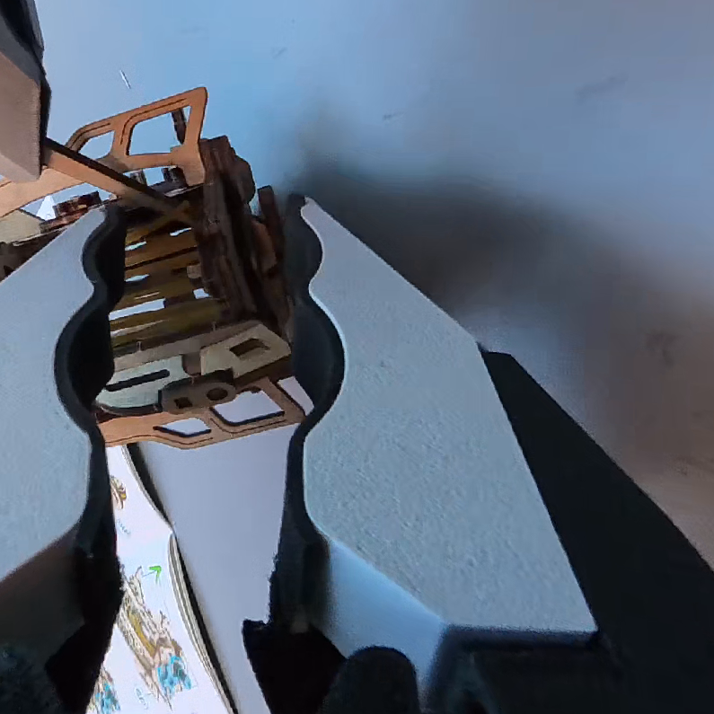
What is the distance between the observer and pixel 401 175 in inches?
6.58

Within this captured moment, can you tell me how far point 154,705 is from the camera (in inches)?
11.41

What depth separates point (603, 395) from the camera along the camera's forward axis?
14.8 cm

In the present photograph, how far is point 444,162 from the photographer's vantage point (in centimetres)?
15.9

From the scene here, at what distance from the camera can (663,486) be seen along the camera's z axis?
0.144 meters

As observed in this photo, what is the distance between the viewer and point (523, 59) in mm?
143

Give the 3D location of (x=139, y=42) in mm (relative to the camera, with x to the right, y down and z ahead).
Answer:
(-73, -106, 224)

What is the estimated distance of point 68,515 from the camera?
2.79 inches

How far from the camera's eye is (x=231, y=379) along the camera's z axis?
0.146 metres

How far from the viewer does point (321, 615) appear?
3.07 inches

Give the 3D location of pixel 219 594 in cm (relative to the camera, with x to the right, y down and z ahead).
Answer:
(-4.9, 8.0, 25.1)

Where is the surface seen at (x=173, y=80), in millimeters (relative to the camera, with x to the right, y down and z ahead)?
(-59, -88, 216)
